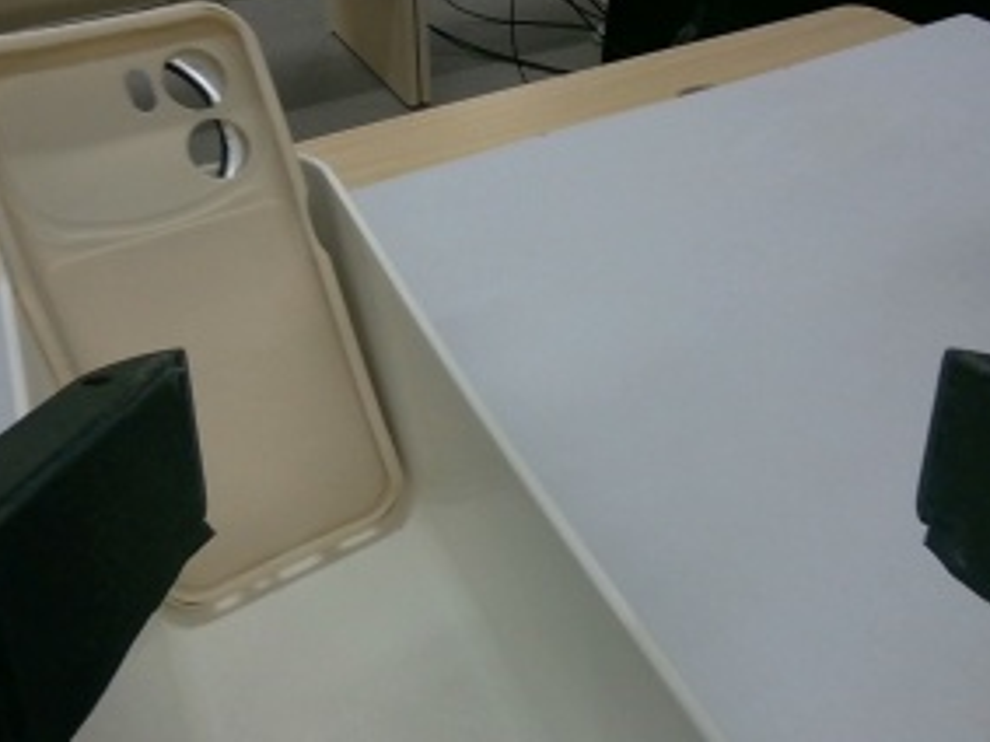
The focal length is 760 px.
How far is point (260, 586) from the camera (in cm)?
23.7
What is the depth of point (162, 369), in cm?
8.4
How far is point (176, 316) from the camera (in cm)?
22.6
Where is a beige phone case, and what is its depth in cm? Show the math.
Location: (117, 113)
Edge pixels: (84, 23), (282, 580)
Apparent size = √((282 - 84)² + (580 - 23)²) = 591 px
Actual size ≈ 17.3 cm
Distance from the camera = focal length · actual size / apparent size = 760 · 17.3 / 591 = 22.2 cm
